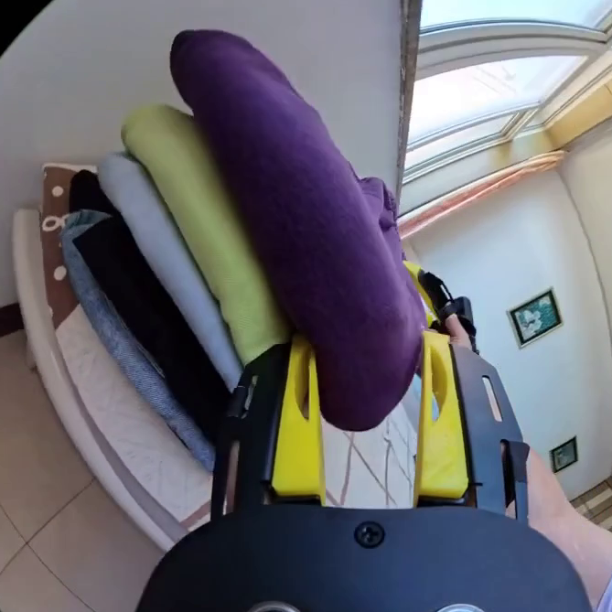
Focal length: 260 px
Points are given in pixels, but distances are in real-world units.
Distance from point (380, 493) to point (476, 206)? Round it. Reply in plain English. Answer: It's about 2.7m.
Which is farther away in this picture, point (477, 263) or point (380, 493)? Reply in plain English. Answer: Point (477, 263) sits farther back.
Find the distance between point (554, 358) and point (580, 427). Round it. Reply in plain English. Answer: They're about 1.3m apart.
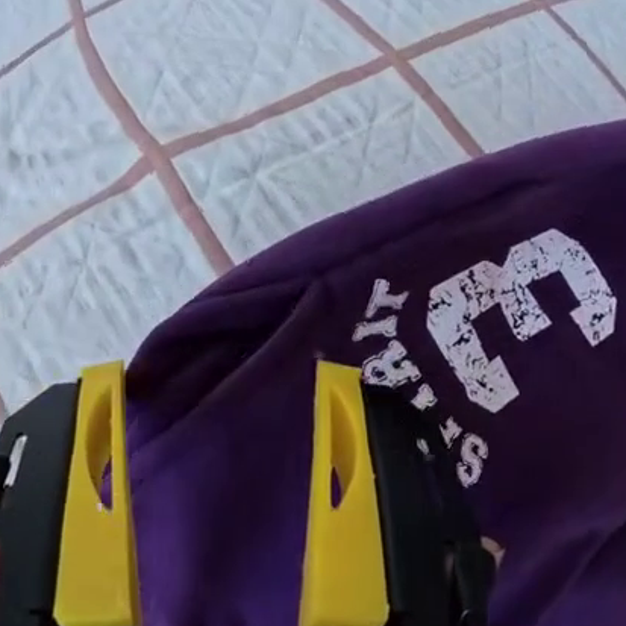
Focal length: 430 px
Distance from point (2, 76) to point (338, 106)? Round it. Reply in plain English. Answer: It's about 0.3m.
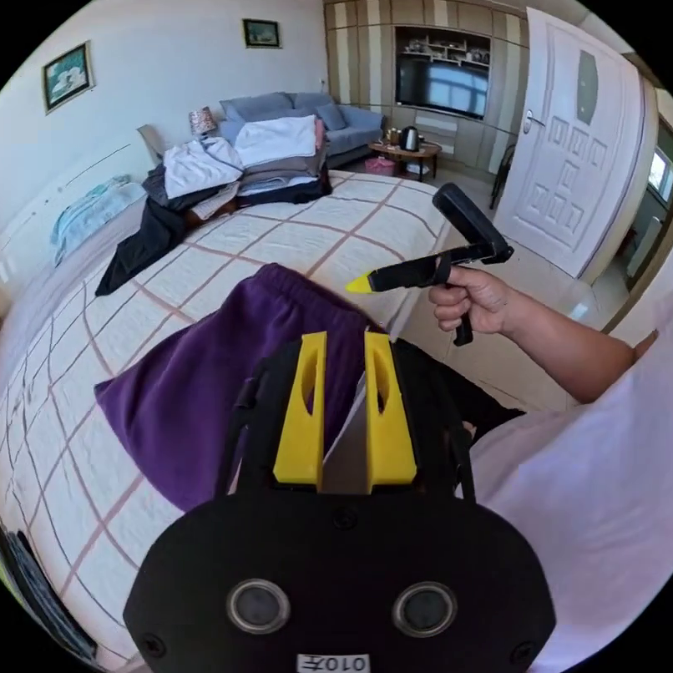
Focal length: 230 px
Distance from point (316, 158) to point (469, 287)? Round it. Reply in plain English. Answer: It's about 0.7m.
